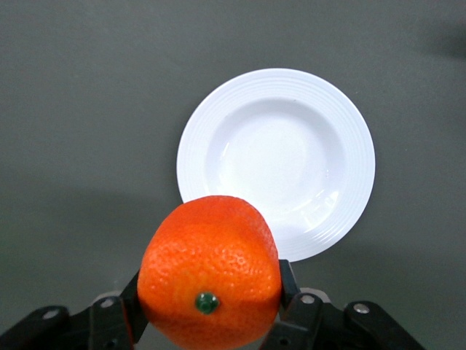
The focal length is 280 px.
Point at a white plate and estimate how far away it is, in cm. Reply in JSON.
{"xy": [277, 140], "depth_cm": 33.2}
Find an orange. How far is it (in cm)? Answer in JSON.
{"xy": [209, 282], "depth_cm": 11.1}
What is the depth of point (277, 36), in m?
0.320
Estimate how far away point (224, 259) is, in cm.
11.3
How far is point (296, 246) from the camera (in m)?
0.330
